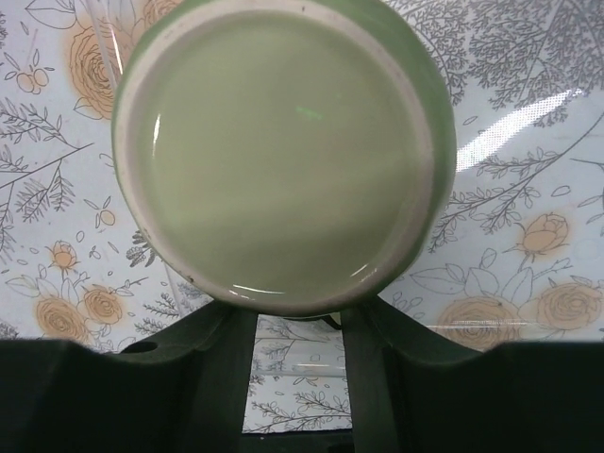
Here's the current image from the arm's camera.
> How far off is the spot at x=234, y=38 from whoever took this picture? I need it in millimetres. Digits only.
76
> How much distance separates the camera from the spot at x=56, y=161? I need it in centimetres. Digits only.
20
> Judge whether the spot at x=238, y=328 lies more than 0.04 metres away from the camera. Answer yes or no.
Yes.
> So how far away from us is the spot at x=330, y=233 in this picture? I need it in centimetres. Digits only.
9
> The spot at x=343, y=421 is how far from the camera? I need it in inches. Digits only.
9
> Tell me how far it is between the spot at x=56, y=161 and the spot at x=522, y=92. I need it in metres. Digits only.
0.23
